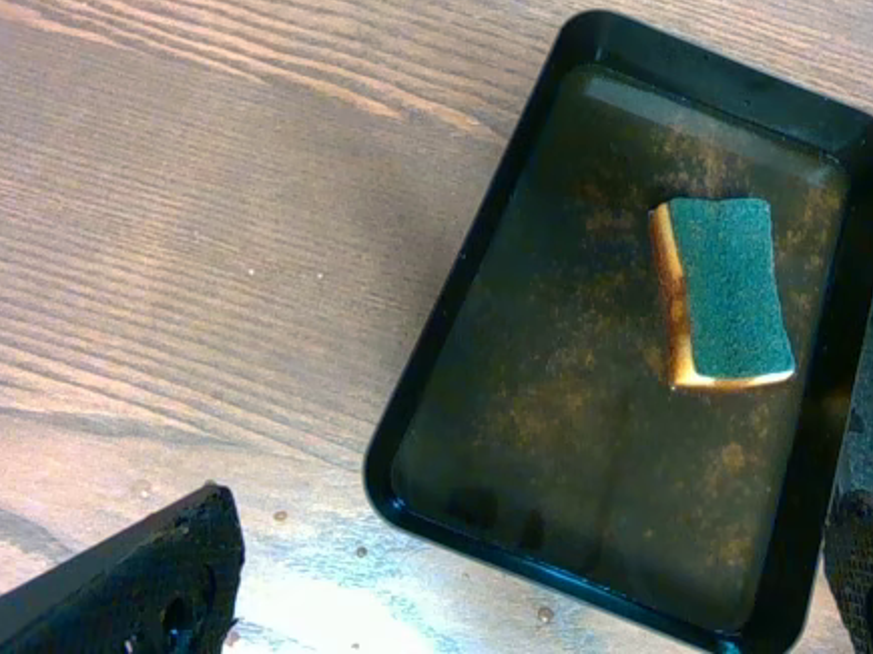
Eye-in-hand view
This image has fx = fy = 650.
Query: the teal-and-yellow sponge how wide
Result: About 5.1 cm.
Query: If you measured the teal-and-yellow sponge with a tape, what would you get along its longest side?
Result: About 9.2 cm.
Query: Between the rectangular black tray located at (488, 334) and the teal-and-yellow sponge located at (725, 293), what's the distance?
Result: About 11.3 cm.
